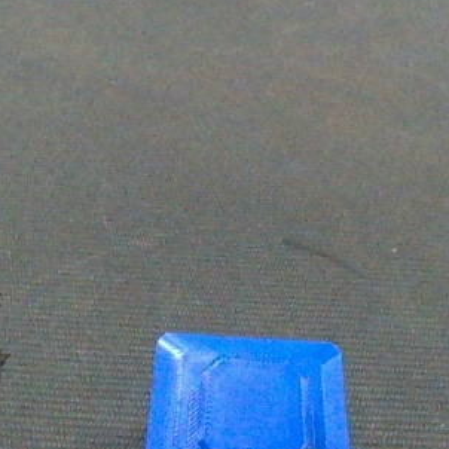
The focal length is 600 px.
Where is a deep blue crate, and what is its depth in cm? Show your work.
Pixel: (246, 411)
Edge pixels: (149, 420), (347, 420)
Apparent size = 347 − 149 = 198 px
Real size ≈ 4.2 cm
Depth = focal length × real size ÷ apparent size = 600 × 4.2 ÷ 198 = 12.7 cm
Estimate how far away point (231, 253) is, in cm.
24.9
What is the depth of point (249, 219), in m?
0.26
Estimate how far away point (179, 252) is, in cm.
24.8
